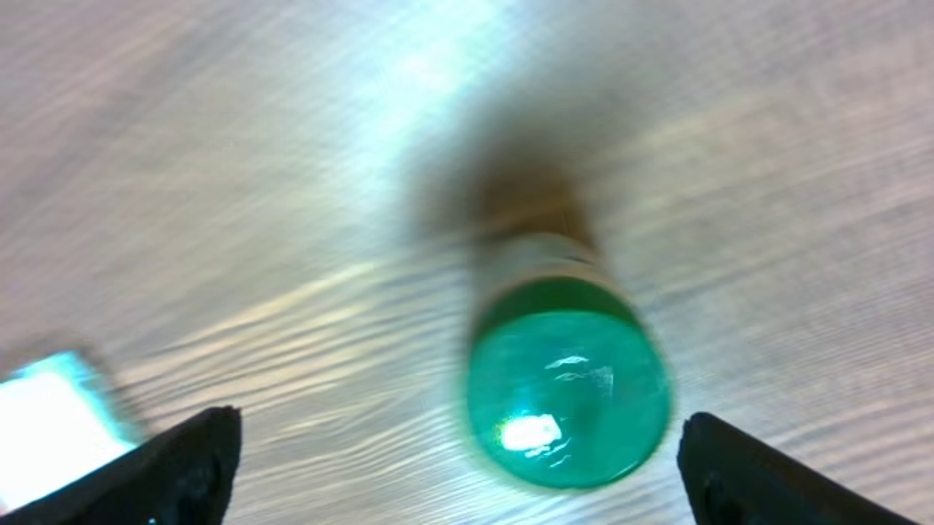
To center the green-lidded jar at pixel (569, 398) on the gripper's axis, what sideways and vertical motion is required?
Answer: Right: 1 in; down: 1 in
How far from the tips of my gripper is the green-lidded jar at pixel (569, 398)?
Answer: Approx. 2 in
